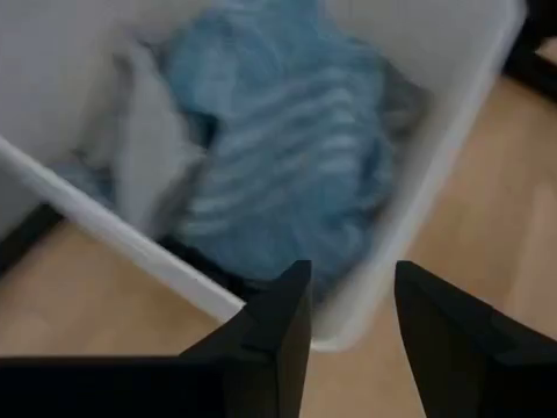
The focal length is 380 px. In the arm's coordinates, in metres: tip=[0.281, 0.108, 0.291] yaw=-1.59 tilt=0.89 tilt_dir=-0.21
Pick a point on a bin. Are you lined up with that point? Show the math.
Bin: pixel (28, 52)
Spot straight below the gripper: (266, 382)
Gap right in the image: about -0.194 m
Gap up in the image: about 0.187 m
Image right, in the arm's axes = (cos(yaw), sin(yaw)) = (cos(-1.59), sin(-1.59)) = (-0.019, -1.000)
Image up, in the arm's axes = (-sin(yaw), cos(yaw)) = (1.000, -0.019)
Move = gap right * image right + gap up * image up = -0.194 * (-0.019, -1.000) + 0.187 * (1.000, -0.019) = (0.191, 0.190) m
Target = tip + move = (0.281, 0.108) + (0.191, 0.190) = (0.472, 0.298) m
Distance to move = sqrt(0.191^2 + 0.190^2) = 0.269 m
Lined up (within 0.02 m)? 0.269 >= 0.02, so no
